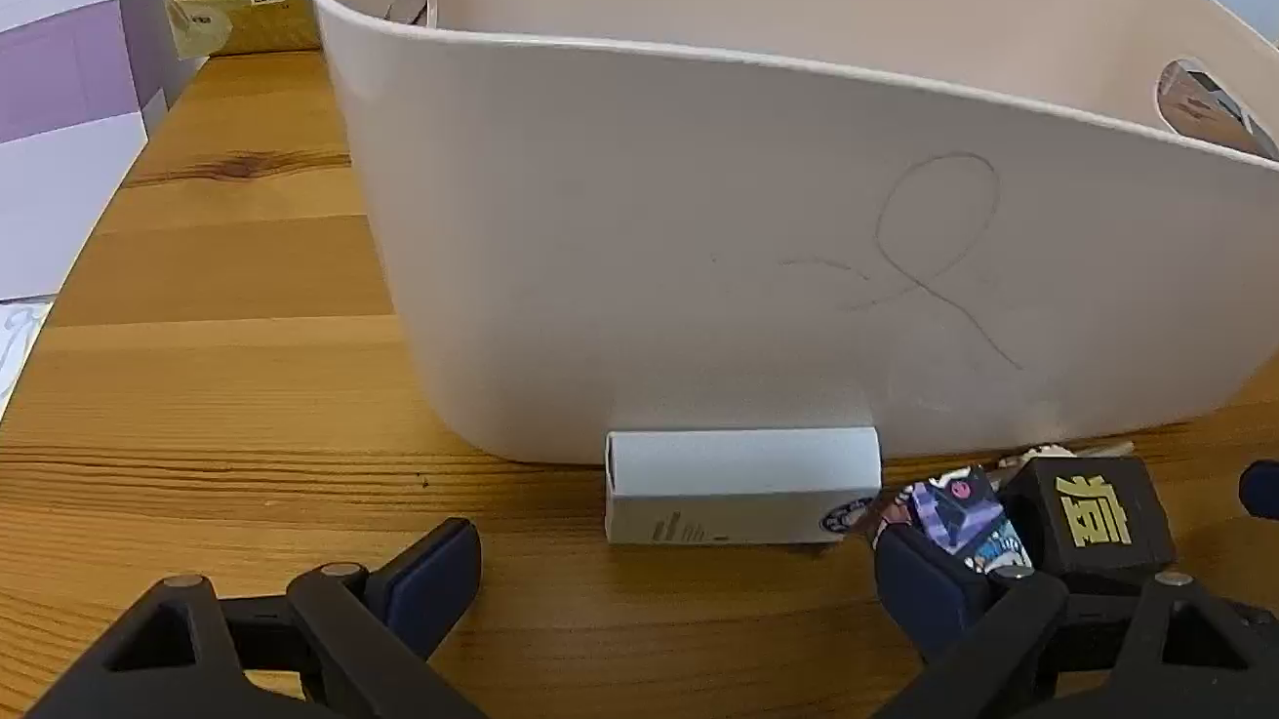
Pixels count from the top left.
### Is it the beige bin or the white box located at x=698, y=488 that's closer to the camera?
The beige bin

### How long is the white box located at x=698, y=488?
Approx. 57 millimetres

